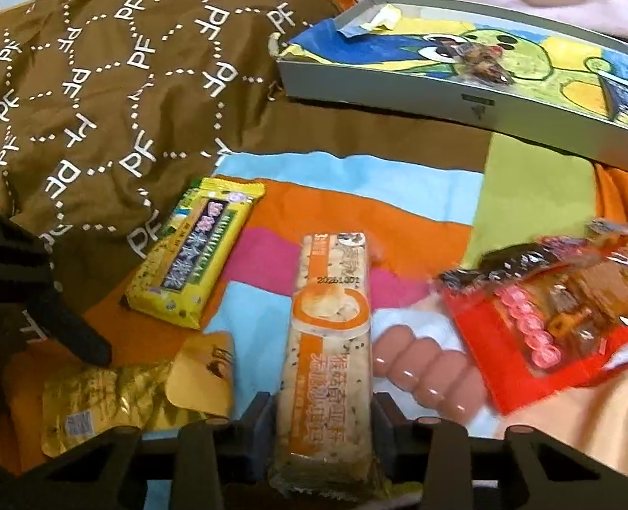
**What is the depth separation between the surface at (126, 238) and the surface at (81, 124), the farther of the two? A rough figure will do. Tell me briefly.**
6cm more distance.

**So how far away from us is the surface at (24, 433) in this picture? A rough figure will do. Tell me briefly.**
I'd estimate 16cm.

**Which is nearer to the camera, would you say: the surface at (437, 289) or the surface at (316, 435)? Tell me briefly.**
The nearer one is the surface at (316, 435).

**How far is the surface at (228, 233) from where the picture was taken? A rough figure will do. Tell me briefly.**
Somewhere near 26cm.

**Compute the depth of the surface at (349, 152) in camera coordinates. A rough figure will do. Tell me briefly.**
31cm or so.

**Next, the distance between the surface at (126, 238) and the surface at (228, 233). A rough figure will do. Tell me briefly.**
Estimated: 7cm.

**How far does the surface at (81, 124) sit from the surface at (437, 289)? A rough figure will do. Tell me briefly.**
Best guess: 32cm.

